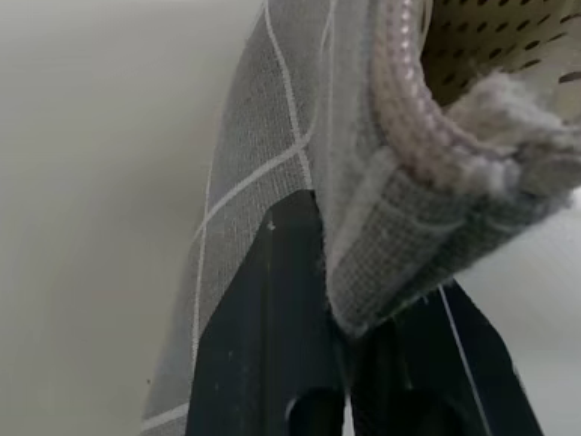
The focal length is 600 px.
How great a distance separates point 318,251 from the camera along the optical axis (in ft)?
0.234

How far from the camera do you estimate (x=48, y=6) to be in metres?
0.185

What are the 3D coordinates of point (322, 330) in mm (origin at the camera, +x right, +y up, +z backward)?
(3, -12, -63)

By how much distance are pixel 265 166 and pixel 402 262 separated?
0.058 m

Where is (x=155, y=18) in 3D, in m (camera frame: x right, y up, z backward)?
(-0.047, 0.069, -0.200)

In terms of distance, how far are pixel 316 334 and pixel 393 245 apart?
1.3 cm

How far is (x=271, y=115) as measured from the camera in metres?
0.117

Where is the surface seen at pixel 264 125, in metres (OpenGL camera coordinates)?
(-0.005, 0.019, -0.119)

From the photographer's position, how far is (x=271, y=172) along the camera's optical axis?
11.1cm

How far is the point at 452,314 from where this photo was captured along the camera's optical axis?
6.7cm

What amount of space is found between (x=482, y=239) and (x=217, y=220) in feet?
0.263

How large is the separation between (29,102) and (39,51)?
0.066 ft

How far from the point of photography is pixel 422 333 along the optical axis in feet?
0.212

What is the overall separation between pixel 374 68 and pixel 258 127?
0.216 ft

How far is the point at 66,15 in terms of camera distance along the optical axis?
0.609 feet

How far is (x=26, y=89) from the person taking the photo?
0.167m

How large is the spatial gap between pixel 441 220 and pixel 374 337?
0.019 metres

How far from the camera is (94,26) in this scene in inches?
7.39
